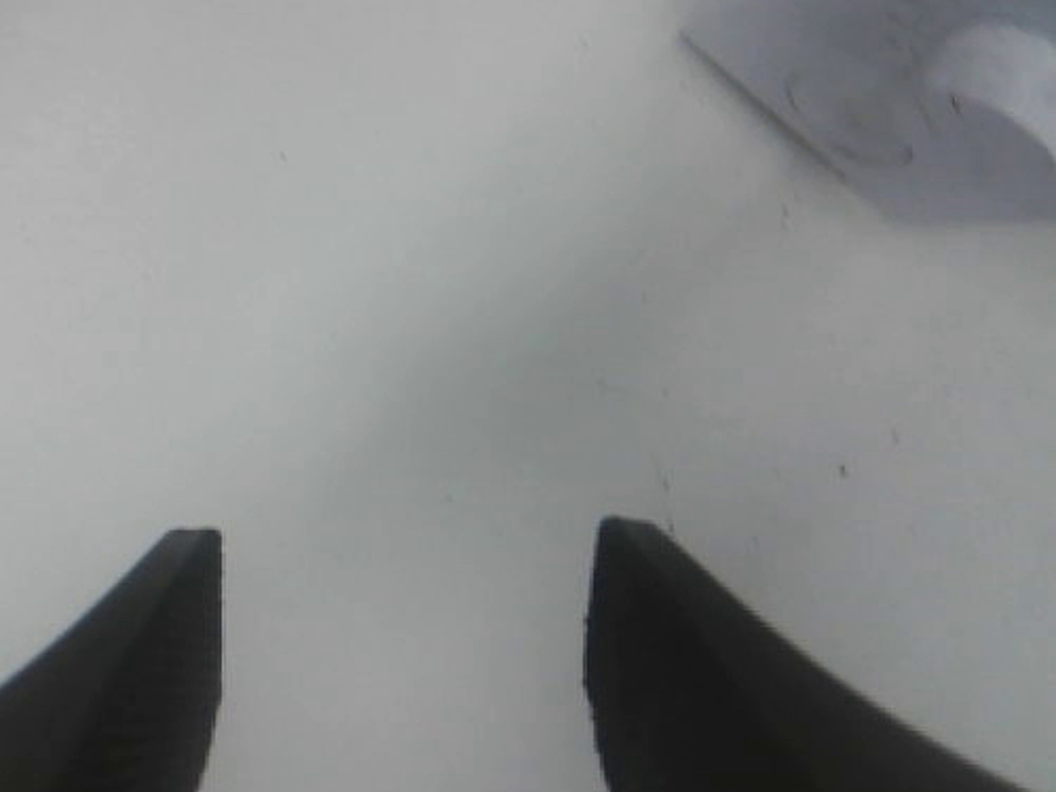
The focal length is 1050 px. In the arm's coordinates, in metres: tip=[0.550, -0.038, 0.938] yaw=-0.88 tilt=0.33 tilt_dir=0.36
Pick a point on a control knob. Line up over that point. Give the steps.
Control knob: pixel (1008, 83)
Going straight down, the gripper lands at: (320, 400)
Error right in the picture ≈ 0.124 m
Error up in the picture ≈ 0.074 m
Picture right, in the arm's axes = (cos(yaw), sin(yaw)) = (cos(-0.88), sin(-0.88)) = (0.637, -0.771)
Picture up, in the arm's axes = (-sin(yaw), cos(yaw)) = (0.771, 0.637)
Move = error right × picture right + error up × picture up = 0.124 × (0.637, -0.771) + 0.074 × (0.771, 0.637) = (0.136, -0.048) m
Target = tip + move = (0.550, -0.038) + (0.136, -0.048) = (0.686, -0.086) m
Distance to move = √(0.136² + (-0.048)²) = 0.144 m
Lined up before the move (within 0.02 m)? 0.144 ≥ 0.02, so no
